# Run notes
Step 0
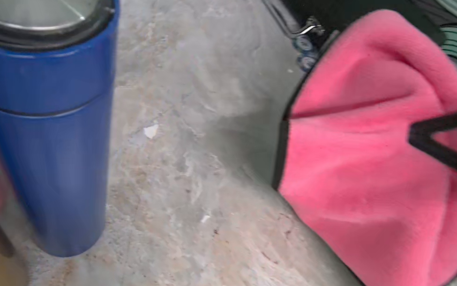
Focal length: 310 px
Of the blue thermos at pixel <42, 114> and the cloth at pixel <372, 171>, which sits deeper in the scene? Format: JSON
{"value": "cloth"}
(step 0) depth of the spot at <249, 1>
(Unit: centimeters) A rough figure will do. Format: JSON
{"value_cm": 56}
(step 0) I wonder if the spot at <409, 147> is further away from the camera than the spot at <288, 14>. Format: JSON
{"value": false}
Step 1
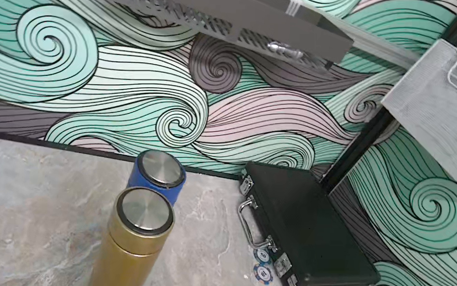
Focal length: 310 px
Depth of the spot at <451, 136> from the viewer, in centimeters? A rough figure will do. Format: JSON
{"value_cm": 64}
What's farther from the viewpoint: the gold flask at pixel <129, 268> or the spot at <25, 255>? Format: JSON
{"value": "spot at <25, 255>"}
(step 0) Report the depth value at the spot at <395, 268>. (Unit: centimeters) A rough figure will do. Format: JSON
{"value_cm": 28}
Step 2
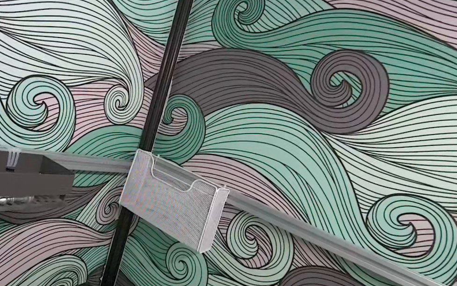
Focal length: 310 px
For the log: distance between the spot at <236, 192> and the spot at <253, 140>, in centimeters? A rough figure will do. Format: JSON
{"value_cm": 12}
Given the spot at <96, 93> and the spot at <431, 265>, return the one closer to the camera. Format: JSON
{"value": "spot at <431, 265>"}
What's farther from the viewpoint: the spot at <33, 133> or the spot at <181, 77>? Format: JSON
{"value": "spot at <181, 77>"}
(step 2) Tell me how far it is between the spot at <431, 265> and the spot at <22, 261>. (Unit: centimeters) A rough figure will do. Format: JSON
{"value_cm": 85}
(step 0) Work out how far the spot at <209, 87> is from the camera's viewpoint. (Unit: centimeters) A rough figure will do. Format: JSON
{"value_cm": 43}
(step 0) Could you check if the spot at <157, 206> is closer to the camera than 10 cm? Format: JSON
{"value": false}
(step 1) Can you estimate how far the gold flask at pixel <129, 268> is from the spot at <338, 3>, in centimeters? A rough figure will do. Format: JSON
{"value_cm": 58}
